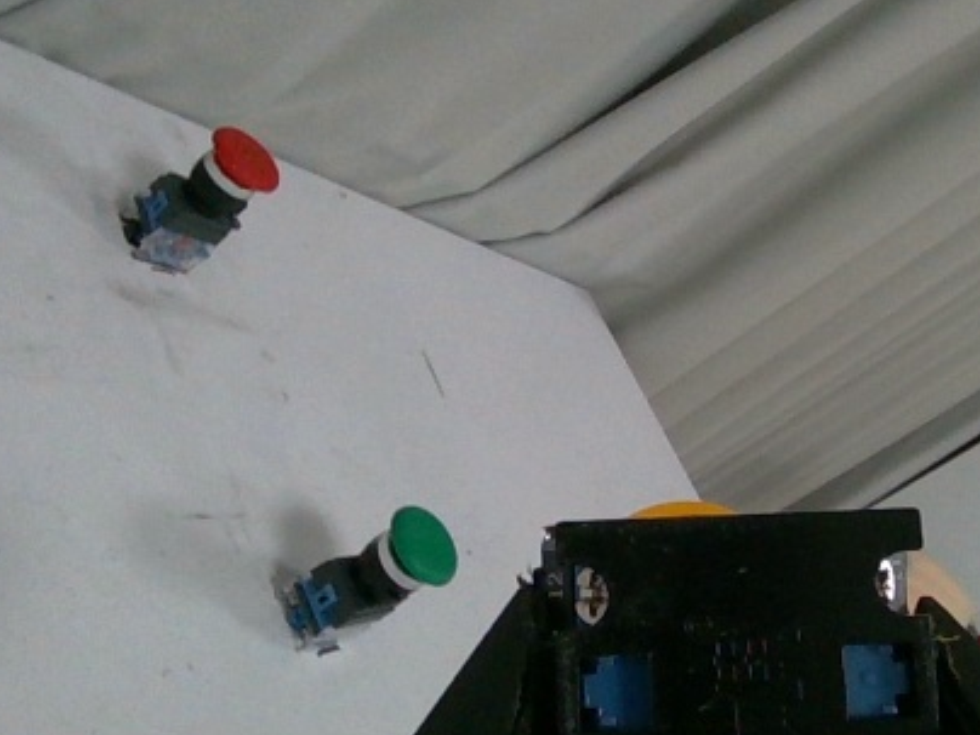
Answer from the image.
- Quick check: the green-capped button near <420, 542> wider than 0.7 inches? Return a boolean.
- True
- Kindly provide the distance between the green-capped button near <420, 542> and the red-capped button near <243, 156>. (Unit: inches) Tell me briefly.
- About 8.3 inches apart.
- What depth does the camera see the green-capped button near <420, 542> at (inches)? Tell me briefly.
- 16.9 inches or so.
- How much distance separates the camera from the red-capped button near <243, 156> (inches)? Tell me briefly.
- About 18.6 inches from the camera.
